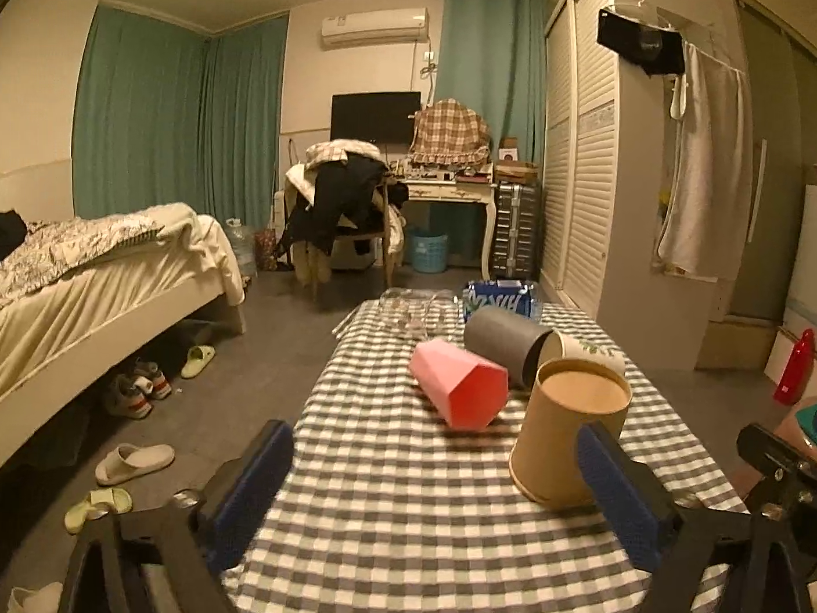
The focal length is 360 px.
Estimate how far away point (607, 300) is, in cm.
133.9
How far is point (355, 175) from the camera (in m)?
1.583
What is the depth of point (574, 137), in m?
1.753
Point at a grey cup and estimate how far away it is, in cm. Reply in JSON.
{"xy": [505, 341], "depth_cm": 37.4}
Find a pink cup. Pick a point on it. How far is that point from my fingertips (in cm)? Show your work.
Where the fingertips would meet: pixel (433, 417), depth ≈ 13.1 cm
Pink cup: pixel (459, 382), depth ≈ 29.3 cm
Forward = object depth − fingertip depth = 29.3 − 13.1 = 16.2 cm
Right of the fingertips ≈ 2.0 cm
Down from the fingertips ≈ 1.4 cm
Straight-line distance = √(forward² + right² + down²) = √(16.2² + 2.0² + 1.4²) = 16.4 cm
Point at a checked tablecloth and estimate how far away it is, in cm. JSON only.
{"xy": [425, 541], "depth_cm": 20.6}
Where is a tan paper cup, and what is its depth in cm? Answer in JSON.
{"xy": [567, 438], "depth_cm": 21.7}
